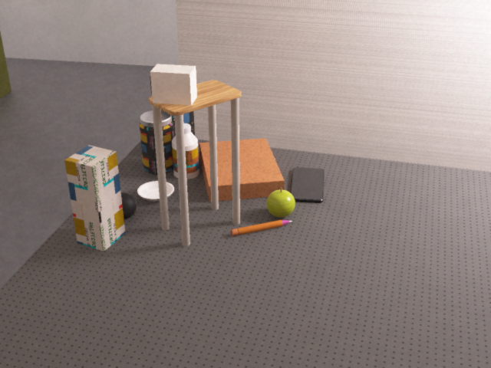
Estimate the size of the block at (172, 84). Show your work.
True span ≈ 7.9 cm
Endpoints: (151, 84), (196, 84)
Apparent span = 196 - 151 = 45 px
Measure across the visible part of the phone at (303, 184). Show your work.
True span ≈ 7.3 cm
Endpoints: (291, 184), (323, 185)
Apparent span = √((323 - 291)² + (185 - 184)²) = 32 px
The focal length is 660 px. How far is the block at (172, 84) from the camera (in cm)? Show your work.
Depth = focal length × true span / apparent span = 660 × 7.9 / 45 = 115.9 cm
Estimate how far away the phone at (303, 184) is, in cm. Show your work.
Depth = focal length × true span / apparent span = 660 × 7.3 / 32 = 150.6 cm
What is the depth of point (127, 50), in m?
4.30
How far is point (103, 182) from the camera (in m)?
1.24
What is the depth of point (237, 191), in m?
1.34
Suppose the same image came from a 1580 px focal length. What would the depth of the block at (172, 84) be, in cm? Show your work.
Depth = focal length × true span / apparent span = 1580 × 7.9 / 45 = 277.4 cm
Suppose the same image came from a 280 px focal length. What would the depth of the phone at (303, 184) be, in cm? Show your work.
Depth = focal length × true span / apparent span = 280 × 7.3 / 32 = 63.9 cm
